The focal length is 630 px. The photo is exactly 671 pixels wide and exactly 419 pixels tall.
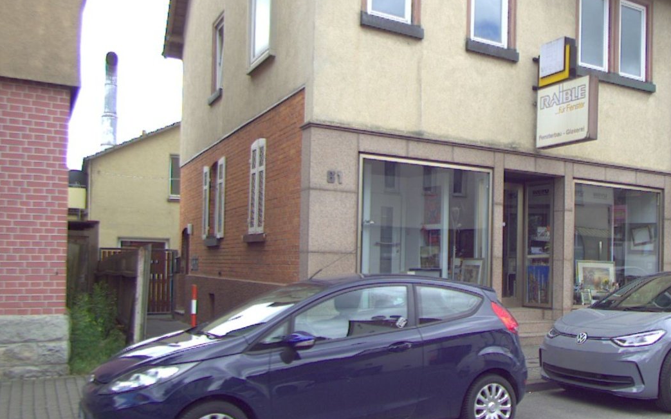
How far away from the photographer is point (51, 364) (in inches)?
312

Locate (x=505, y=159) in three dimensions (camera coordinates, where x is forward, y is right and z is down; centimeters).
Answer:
(1087, 299, -84)

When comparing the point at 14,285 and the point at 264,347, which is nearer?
the point at 264,347

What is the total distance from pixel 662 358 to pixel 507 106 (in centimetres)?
570

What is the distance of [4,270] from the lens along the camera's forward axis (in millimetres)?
7810

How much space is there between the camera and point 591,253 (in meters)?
13.2

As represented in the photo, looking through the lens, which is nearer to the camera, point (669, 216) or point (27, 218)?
point (27, 218)

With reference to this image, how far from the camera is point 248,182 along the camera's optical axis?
479 inches

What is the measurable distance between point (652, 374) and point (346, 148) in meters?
5.26

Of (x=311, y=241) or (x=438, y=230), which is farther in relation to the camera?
(x=438, y=230)

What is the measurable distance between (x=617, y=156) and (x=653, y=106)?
157 cm

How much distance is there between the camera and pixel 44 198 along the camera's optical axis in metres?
8.04

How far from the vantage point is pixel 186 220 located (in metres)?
16.8

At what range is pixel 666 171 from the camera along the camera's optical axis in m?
12.6

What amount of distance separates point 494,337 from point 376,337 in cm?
125

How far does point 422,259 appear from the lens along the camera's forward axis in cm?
1139

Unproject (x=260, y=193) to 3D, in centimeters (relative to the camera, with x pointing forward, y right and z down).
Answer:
(1147, -129, -27)

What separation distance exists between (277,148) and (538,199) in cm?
618

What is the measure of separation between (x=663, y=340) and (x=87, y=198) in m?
21.5

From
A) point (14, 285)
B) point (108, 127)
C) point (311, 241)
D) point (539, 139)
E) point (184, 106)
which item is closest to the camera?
point (14, 285)

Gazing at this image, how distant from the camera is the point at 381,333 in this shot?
16.8ft

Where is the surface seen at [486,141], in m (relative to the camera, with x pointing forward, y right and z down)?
(10.75, 2.60, -1.14)

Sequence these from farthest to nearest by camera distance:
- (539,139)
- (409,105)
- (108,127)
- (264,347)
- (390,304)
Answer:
(108,127)
(539,139)
(409,105)
(390,304)
(264,347)
